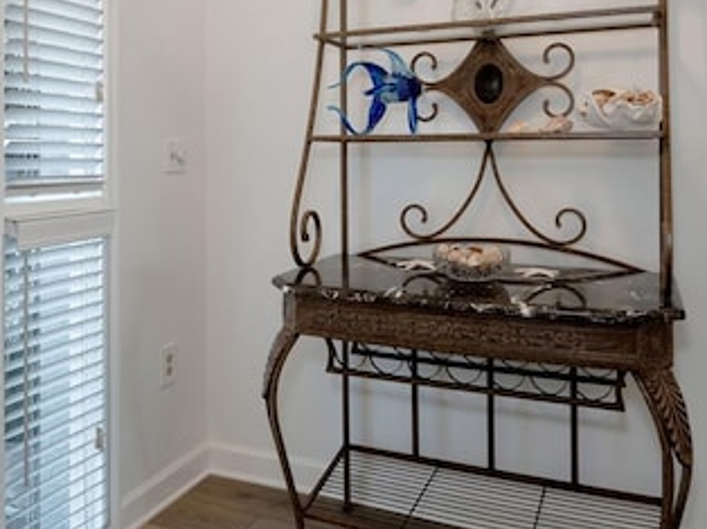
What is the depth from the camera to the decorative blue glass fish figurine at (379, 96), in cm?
198.6
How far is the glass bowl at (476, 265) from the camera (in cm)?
179.2
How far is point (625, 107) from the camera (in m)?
1.662
